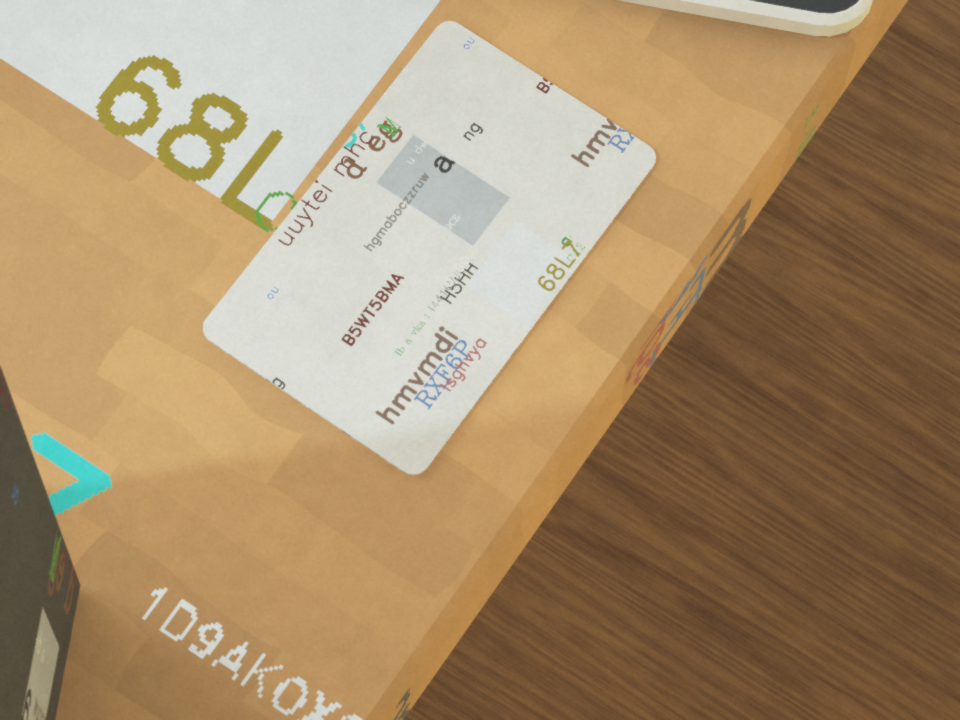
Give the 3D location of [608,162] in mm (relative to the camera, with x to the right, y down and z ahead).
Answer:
(26, -40, 638)

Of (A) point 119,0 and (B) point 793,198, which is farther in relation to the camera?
(B) point 793,198

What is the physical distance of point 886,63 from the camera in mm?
1405

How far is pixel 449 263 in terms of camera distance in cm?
62.9

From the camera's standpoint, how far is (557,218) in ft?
2.078

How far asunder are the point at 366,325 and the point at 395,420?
0.021m

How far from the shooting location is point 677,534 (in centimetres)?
132.6

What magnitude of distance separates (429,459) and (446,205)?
0.178ft

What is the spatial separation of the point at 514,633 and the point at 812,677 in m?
0.125

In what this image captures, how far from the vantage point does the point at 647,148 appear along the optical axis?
63.9 cm

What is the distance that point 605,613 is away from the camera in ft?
4.310

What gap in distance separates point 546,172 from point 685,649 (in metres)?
0.694

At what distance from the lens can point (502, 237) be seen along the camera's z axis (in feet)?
2.072

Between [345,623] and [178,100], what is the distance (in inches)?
4.58

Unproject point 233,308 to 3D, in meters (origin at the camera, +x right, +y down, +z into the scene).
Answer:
(-0.049, -0.010, 0.625)

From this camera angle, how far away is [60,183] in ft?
2.084

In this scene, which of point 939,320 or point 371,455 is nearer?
point 371,455

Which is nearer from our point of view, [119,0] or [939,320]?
[119,0]

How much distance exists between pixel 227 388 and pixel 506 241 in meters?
0.064

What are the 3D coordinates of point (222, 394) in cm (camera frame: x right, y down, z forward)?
(-5.1, 0.7, 62.0)

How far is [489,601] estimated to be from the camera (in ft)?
4.313
